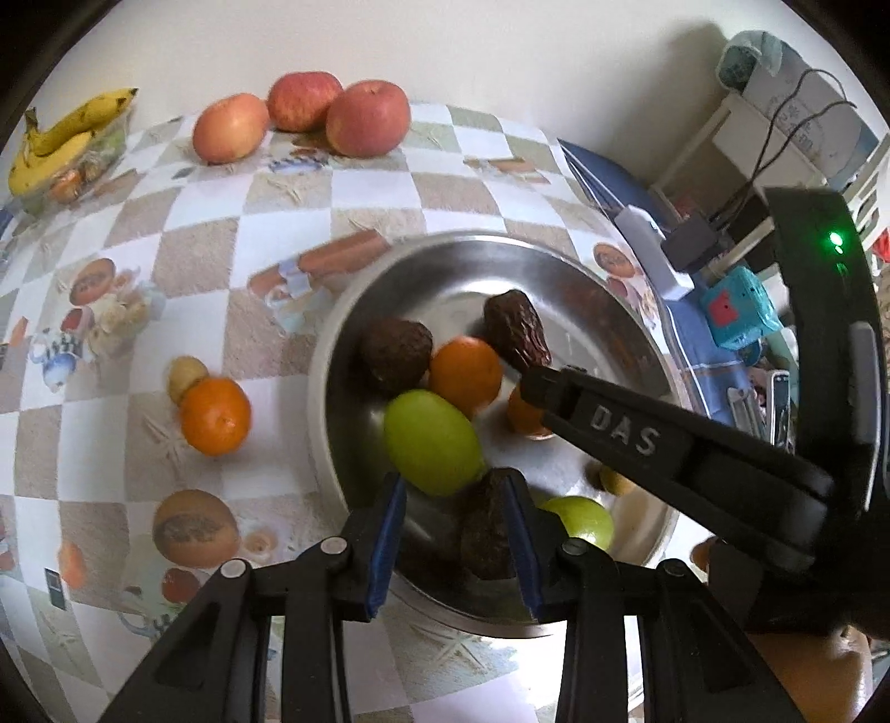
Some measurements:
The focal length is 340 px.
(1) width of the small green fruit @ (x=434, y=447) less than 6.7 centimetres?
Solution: Yes
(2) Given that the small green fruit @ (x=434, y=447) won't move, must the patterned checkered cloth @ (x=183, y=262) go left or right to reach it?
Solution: Right
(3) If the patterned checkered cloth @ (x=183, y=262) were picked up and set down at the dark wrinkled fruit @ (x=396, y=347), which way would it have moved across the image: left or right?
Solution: Right
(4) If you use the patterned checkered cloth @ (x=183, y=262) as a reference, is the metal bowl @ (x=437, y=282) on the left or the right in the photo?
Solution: Right
